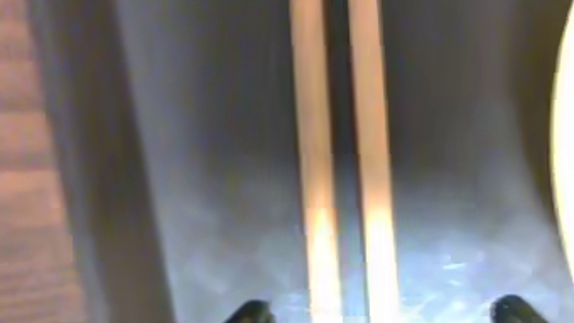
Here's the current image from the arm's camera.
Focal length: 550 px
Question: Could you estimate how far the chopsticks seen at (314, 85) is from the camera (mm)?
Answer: approx. 135 mm

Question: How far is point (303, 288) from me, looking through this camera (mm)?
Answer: approx. 141 mm

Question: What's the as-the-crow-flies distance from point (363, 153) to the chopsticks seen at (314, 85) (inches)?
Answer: approx. 0.8 in

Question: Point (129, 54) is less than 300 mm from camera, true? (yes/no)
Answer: yes

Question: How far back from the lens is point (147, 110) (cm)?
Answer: approx. 14.1 cm

